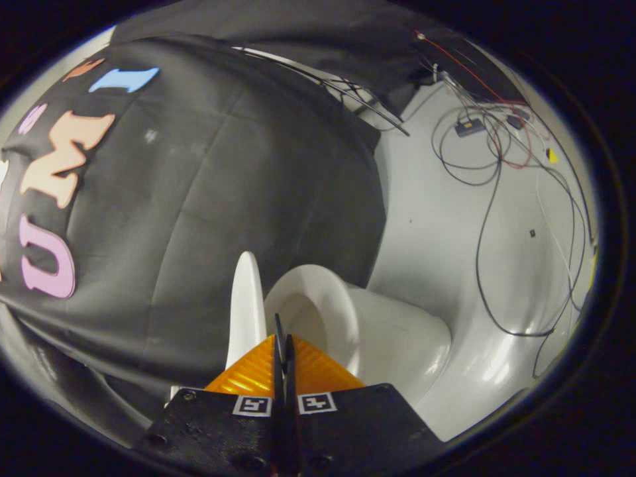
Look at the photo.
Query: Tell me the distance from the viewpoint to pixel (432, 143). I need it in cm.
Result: 60.4 cm.
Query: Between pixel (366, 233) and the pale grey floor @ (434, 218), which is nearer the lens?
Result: The pale grey floor @ (434, 218).
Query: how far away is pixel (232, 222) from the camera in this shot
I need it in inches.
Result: 19.6 in.
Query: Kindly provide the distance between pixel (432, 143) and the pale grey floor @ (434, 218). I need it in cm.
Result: 32.9 cm.
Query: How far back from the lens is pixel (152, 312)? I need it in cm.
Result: 42.2 cm.
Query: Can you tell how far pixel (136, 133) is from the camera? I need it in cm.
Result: 35.4 cm.
